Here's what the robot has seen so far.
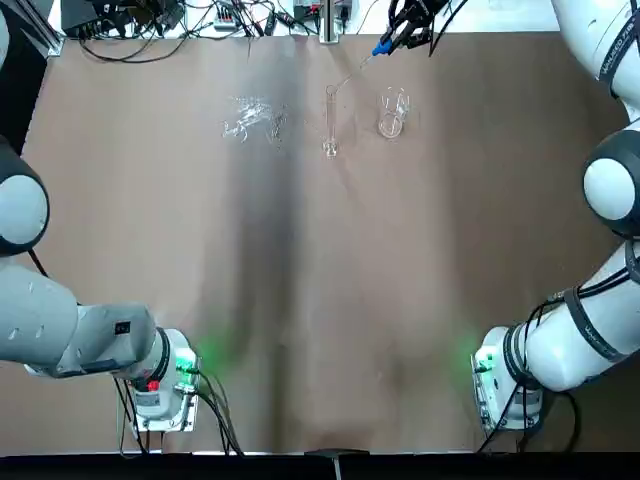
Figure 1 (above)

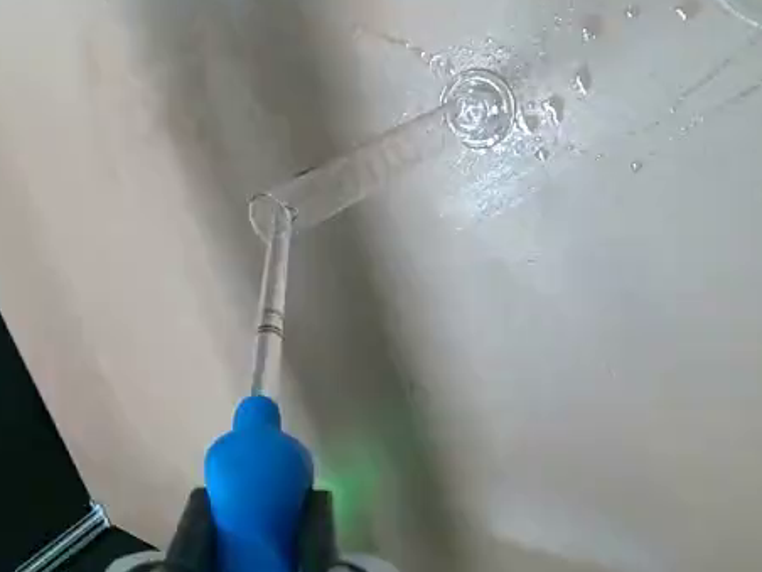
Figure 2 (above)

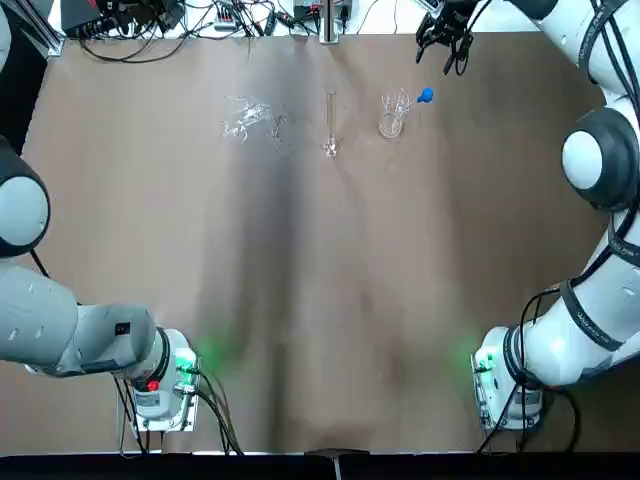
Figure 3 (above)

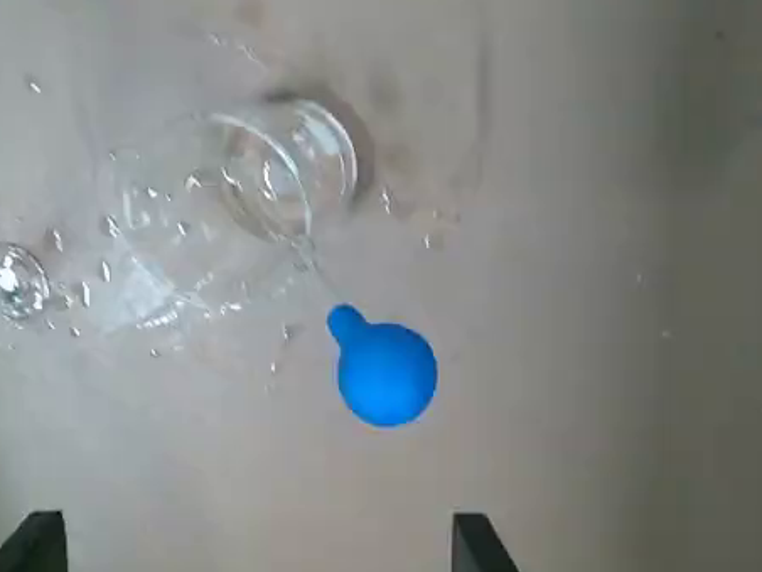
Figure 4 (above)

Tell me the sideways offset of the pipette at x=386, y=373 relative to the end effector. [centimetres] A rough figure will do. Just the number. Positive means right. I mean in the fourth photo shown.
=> 4
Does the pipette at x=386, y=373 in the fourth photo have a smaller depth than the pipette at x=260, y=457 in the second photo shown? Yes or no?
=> No.
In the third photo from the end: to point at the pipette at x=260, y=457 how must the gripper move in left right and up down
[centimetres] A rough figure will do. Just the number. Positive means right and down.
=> [0, -2]
